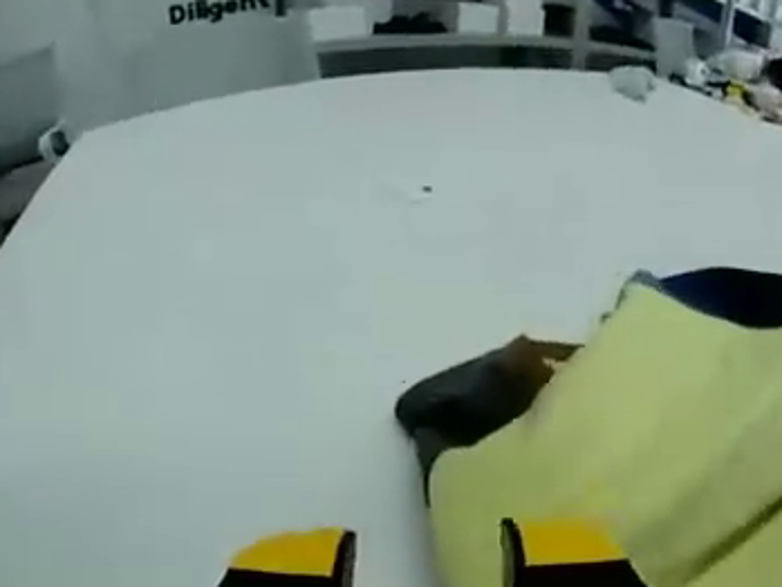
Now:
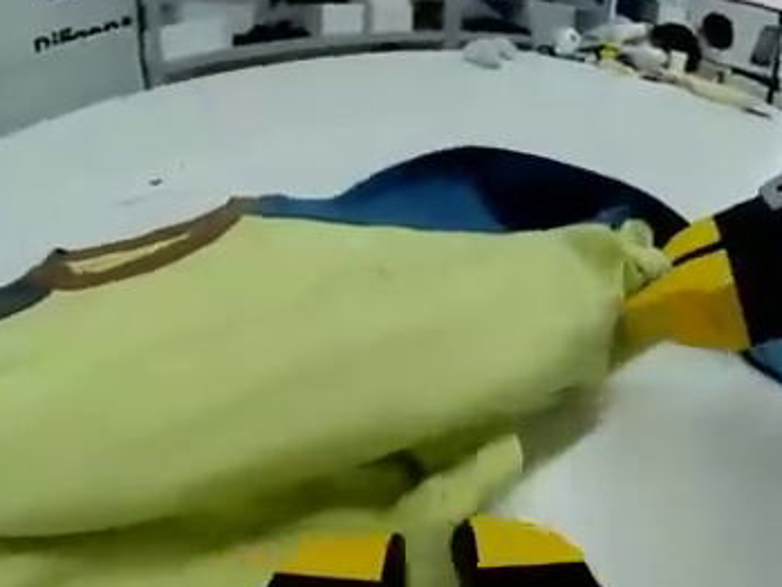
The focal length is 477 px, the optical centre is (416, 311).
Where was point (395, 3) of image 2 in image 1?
[529, 8]
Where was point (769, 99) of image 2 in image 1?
out of view
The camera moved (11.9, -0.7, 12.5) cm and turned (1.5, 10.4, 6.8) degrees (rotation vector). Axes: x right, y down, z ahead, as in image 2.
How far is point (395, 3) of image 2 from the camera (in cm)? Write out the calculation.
In image 1: (529, 8)
Lens distortion: too large to triangulate
Estimated depth ≈ 203.7 cm
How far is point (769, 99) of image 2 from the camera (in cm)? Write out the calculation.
In image 1: out of view, so can't triangulate
Estimated depth ≈ 152.5 cm
